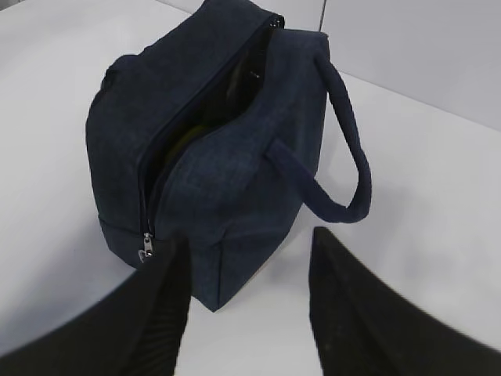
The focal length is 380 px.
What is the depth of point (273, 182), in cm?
25.0
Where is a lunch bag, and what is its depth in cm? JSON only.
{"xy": [236, 171], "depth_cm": 22.8}
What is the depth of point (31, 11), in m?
0.685
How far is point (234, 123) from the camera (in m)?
0.260
